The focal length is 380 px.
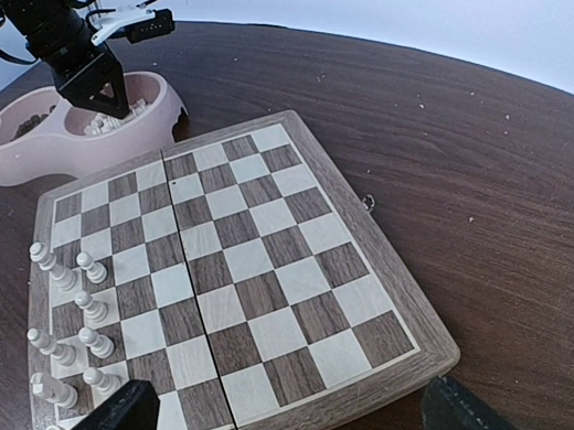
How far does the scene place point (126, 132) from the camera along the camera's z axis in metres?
0.350

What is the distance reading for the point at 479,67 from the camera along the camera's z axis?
0.478 meters

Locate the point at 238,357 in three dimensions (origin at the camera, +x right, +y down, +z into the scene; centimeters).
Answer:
(-3.0, 8.9, 22.0)

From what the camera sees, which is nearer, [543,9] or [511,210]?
[511,210]

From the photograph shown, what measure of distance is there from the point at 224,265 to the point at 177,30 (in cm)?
56.5

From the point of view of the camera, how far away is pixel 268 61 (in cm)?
51.2

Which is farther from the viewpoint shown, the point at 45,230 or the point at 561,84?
the point at 561,84

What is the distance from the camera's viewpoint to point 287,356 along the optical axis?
0.721ft

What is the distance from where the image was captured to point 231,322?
0.777 feet

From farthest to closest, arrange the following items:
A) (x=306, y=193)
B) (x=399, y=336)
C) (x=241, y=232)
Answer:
(x=306, y=193)
(x=241, y=232)
(x=399, y=336)

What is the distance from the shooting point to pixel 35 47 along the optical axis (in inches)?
10.98

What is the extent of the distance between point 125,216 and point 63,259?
67mm

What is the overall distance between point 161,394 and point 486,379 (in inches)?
8.46

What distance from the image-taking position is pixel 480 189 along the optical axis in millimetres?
326

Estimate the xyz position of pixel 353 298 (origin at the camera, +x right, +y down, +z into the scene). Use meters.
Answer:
(0.044, 0.055, 0.242)

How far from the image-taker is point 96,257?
0.278 m

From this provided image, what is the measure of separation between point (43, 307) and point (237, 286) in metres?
0.162

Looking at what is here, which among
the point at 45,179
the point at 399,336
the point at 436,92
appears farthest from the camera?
the point at 436,92

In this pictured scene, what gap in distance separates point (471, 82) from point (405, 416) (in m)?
0.433

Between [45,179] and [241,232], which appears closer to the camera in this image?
[241,232]

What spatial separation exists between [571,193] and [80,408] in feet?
1.546

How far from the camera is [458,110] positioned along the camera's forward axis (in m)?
0.407

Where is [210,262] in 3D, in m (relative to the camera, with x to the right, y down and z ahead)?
(-0.056, 0.035, 0.267)
